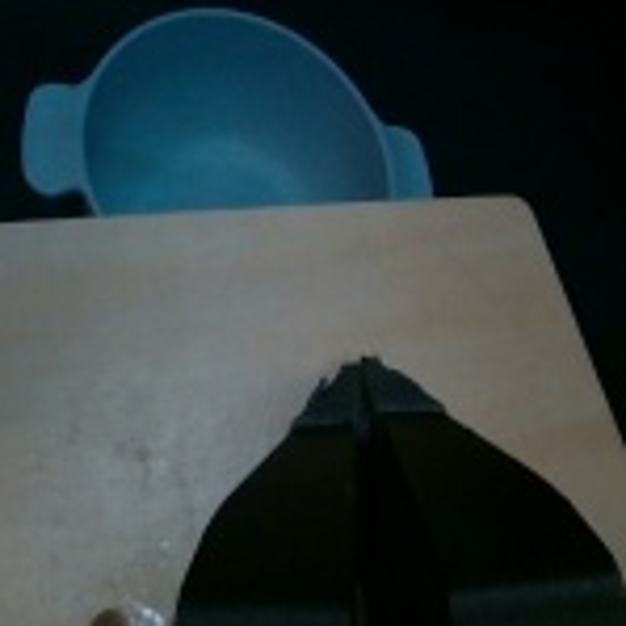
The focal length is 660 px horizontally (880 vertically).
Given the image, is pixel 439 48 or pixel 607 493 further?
pixel 439 48

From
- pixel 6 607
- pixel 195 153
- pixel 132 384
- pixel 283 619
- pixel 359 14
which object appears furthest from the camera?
pixel 359 14

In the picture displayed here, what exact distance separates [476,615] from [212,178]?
24.9cm

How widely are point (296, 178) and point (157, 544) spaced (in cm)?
19.8

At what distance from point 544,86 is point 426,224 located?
0.928ft

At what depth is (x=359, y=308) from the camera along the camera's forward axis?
0.160 m

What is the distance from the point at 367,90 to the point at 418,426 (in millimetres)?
285

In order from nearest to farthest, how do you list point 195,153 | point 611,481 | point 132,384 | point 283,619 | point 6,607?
point 283,619
point 6,607
point 132,384
point 611,481
point 195,153

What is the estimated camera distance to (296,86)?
297 millimetres

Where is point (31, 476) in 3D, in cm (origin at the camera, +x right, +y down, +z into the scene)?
(-5.3, 2.3, 12.5)

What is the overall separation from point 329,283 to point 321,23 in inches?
10.17

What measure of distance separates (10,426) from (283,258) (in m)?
0.066

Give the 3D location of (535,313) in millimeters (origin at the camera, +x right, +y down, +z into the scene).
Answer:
(60, 0, 176)

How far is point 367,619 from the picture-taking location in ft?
0.419

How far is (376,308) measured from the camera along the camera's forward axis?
0.531 feet

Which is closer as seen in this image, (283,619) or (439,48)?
(283,619)

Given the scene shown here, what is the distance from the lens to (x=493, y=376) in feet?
0.535

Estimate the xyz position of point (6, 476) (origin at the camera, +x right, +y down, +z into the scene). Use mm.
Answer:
(-58, 23, 124)

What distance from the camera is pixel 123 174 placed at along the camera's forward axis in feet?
0.913

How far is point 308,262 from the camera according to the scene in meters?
0.162

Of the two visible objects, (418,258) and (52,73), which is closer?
(418,258)

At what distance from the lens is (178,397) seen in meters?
0.139

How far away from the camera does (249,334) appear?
149mm
